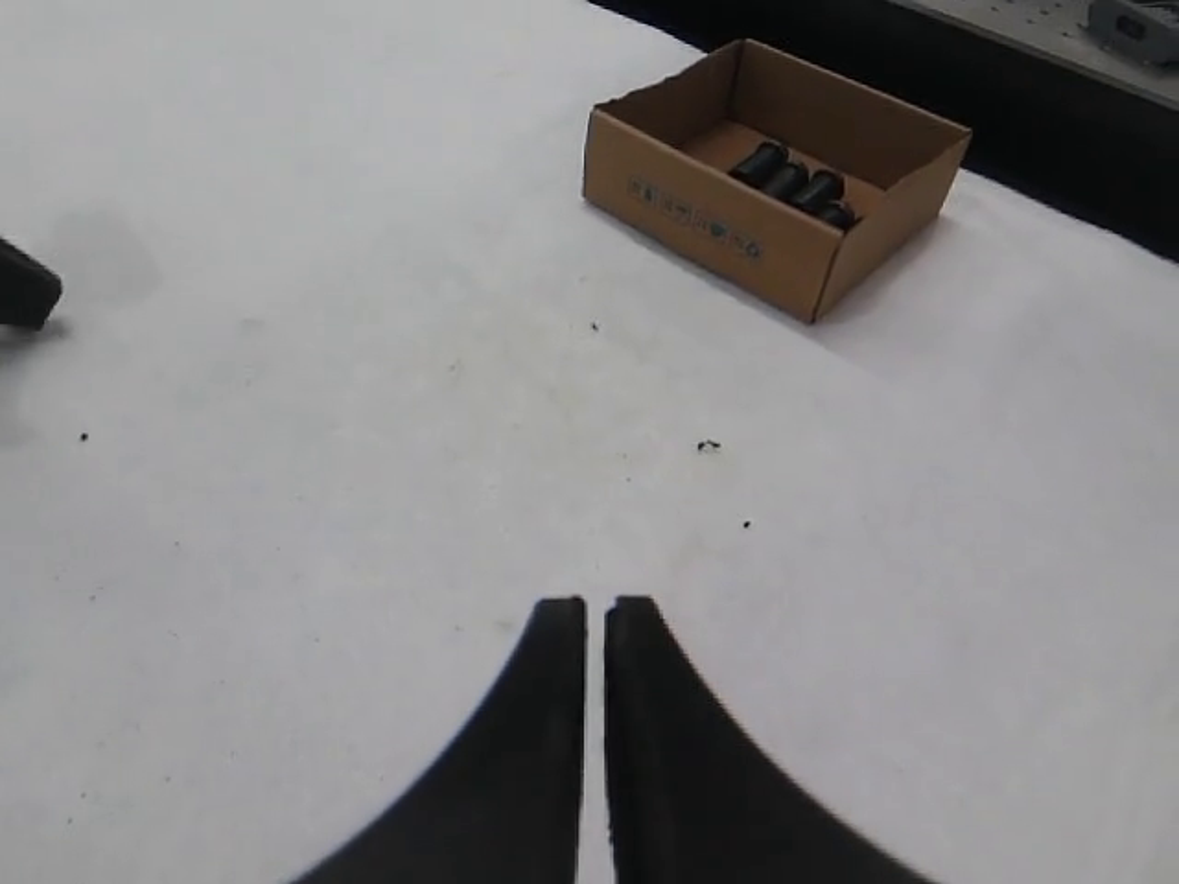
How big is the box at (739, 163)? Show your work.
Physical span ≈ 18.7 cm
Opposite edges: (599, 105), (915, 237)
Span in the image = √((915 − 599)² + (237 − 105)²) = 342 px
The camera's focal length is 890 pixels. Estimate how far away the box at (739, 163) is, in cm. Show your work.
Depth = focal length × physical span ÷ span in the image = 890 × 18.7 ÷ 342 = 48.7 cm
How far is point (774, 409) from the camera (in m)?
0.398
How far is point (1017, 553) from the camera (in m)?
0.352
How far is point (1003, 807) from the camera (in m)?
0.278
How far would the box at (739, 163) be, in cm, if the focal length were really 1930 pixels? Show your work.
Depth = focal length × physical span ÷ span in the image = 1930 × 18.7 ÷ 342 = 105.5 cm
